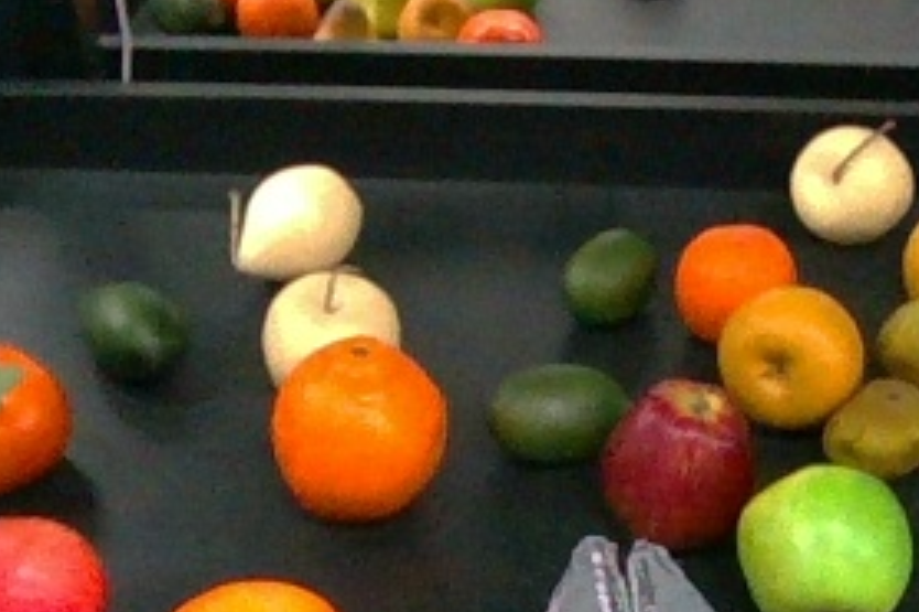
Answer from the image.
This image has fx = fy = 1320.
teleop here, will the lime at column 609, row 279 fit between the pads at 0.03 meters open?
no
I want to know how far the lime at column 609, row 279 is from the camera.
0.890 meters
